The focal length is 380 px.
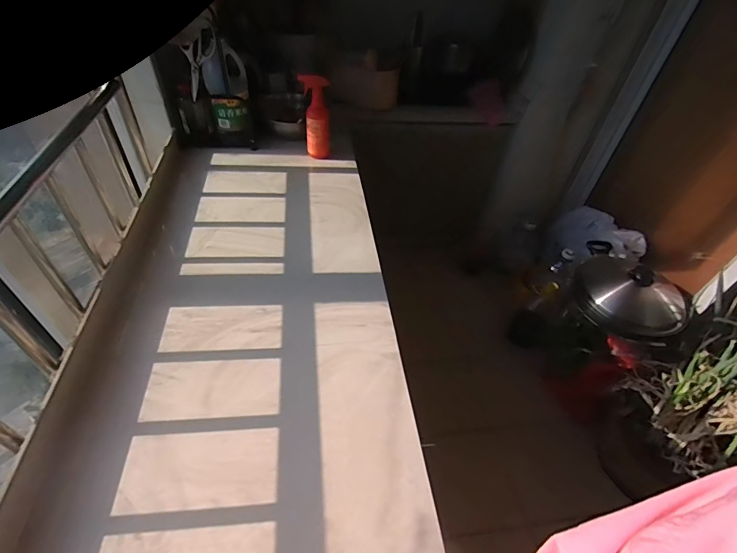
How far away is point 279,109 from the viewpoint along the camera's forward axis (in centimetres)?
131.4

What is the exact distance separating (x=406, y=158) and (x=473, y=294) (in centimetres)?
73.3

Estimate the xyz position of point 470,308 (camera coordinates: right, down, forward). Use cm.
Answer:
(50.3, 15.5, 187.8)

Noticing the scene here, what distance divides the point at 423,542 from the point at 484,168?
1.644 metres

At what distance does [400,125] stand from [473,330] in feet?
3.348

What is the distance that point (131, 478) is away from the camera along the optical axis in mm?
531

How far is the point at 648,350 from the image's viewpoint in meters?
1.321

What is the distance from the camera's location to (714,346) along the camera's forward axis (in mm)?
1232

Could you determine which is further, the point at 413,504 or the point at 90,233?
the point at 90,233

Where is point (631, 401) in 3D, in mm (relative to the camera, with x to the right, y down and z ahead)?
(851, 406, 1241)

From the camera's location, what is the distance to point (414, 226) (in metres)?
2.032

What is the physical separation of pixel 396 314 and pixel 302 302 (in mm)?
774

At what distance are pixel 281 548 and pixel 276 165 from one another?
101.0cm

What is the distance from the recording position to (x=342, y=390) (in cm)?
66.1

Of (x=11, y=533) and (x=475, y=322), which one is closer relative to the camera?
(x=11, y=533)

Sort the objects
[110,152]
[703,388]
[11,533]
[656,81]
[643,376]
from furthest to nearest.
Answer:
1. [656,81]
2. [643,376]
3. [703,388]
4. [110,152]
5. [11,533]

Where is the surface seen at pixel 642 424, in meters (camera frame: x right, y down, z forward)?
(0.838, 0.452, 1.171)

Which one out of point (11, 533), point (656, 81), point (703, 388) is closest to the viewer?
point (11, 533)

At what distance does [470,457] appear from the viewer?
5.092 feet

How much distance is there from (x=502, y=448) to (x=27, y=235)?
1.647 m

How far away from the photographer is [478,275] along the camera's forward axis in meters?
1.973

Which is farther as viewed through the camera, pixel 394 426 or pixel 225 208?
pixel 225 208

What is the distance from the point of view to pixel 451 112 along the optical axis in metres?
1.633
